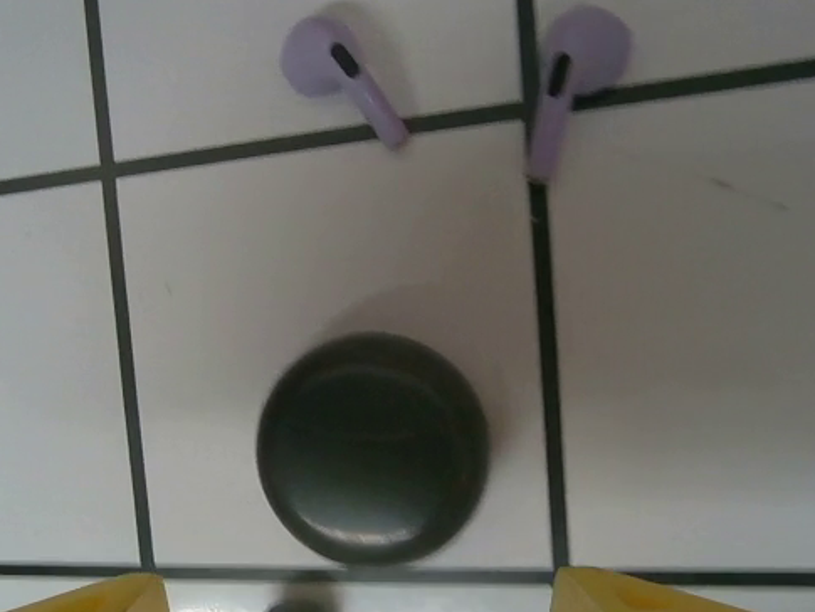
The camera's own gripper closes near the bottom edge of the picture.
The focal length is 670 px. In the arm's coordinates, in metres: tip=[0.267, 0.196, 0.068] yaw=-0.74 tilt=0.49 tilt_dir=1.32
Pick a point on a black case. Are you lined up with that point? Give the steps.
Black case: pixel (373, 448)
Spot straight below the gripper: (409, 520)
Gap right in the image ≈ -0.007 m
Gap up in the image ≈ 0.015 m
Image right, in the arm's axes = (cos(yaw), sin(yaw)) = (cos(-0.74), sin(-0.74)) = (0.738, -0.674)
Image up, in the arm's axes = (-sin(yaw), cos(yaw)) = (0.674, 0.738)
Move = gap right * image right + gap up * image up = -0.007 * (0.738, -0.674) + 0.015 * (0.674, 0.738) = (0.005, 0.016) m
Target = tip + move = (0.267, 0.196) + (0.005, 0.016) = (0.272, 0.212) m
Length of the move = sqrt(0.005^2 + 0.016^2) = 0.017 m
Lined up (within 0.02 m)? 0.017 < 0.02, so yes
